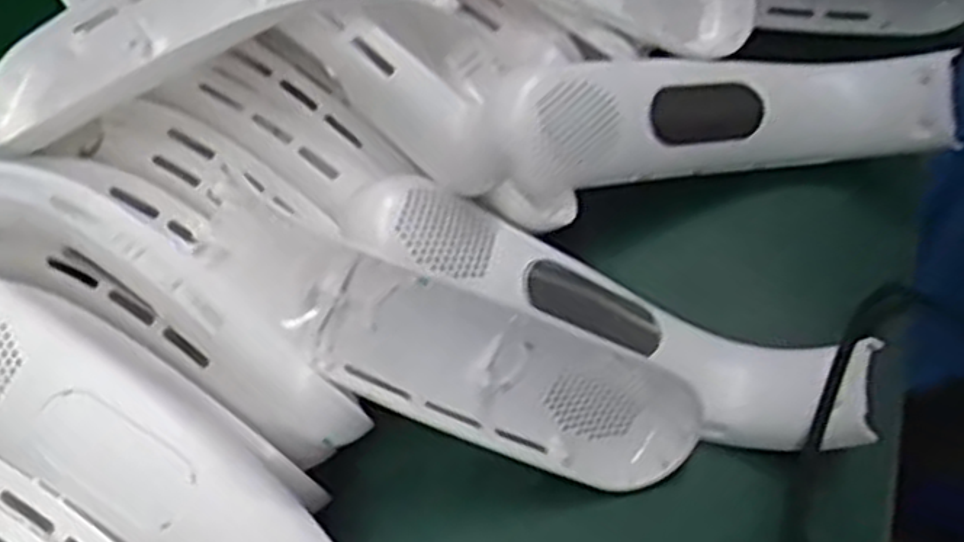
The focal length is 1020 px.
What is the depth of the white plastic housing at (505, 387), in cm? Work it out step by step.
Edge pixels: (330, 309), (692, 452)
Real span ≈ 14.0 cm
Span in pixels = √((692 - 330)² + (452 - 309)²) = 389 px
Depth = focal length · real span / span in pixels = 1020 · 14.0 / 389 = 36.7 cm
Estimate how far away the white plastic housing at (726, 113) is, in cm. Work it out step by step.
Edge pixels: (498, 134), (952, 84)
Real span ≈ 19.3 cm
Span in pixels = √((952 - 498)² + (134 - 84)²) = 457 px
Depth = focal length · real span / span in pixels = 1020 · 19.3 / 457 = 43.1 cm
